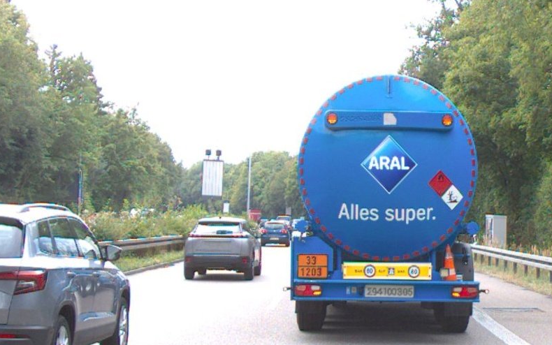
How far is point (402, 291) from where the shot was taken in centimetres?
1368

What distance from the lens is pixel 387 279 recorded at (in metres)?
13.7

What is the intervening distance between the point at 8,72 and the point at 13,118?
13.0 feet

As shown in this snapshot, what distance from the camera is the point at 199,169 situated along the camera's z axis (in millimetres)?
70361

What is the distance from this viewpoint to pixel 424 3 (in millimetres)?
79505

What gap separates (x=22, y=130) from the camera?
78.1 meters

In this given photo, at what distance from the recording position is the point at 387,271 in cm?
1368

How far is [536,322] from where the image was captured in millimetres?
17709

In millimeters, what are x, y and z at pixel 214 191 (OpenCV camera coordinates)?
(-3744, 1146, 70456)

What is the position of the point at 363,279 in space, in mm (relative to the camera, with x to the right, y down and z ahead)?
(1066, 1240, 13669)

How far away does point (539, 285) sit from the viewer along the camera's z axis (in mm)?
28034

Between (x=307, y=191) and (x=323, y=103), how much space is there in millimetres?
1073

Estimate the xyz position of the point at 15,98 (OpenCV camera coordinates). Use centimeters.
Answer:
(-1712, -458, 7661)

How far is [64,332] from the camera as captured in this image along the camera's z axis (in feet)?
33.2

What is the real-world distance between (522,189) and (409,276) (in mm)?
37874
